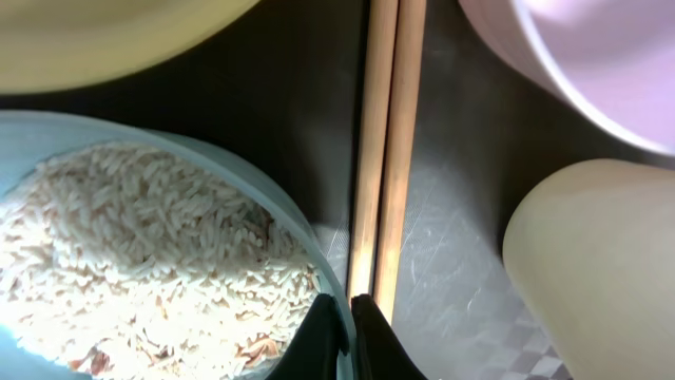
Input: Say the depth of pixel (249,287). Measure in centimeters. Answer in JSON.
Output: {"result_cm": 11.0}
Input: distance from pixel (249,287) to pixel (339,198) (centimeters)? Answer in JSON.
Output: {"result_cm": 4.0}
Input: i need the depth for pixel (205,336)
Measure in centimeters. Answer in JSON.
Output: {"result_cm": 11.3}
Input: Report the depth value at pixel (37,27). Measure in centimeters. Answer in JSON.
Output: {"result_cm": 8.3}
